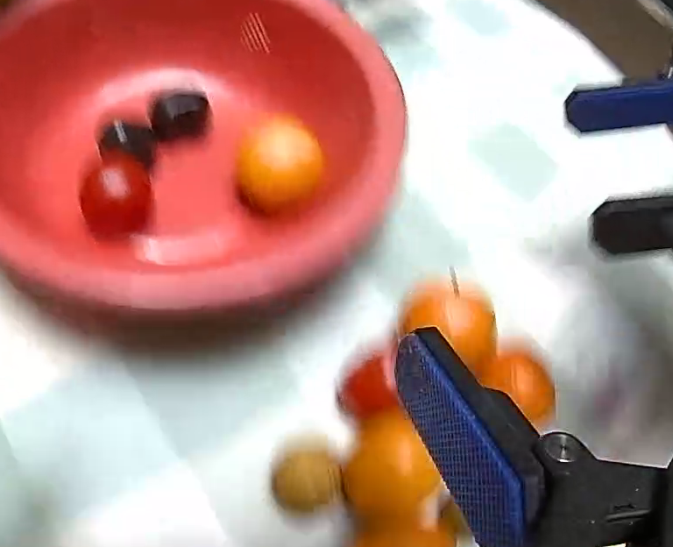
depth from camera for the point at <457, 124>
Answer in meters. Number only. 0.307
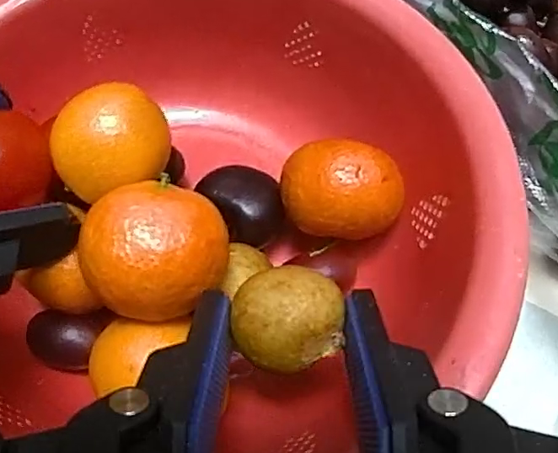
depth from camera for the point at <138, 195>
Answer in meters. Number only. 0.123
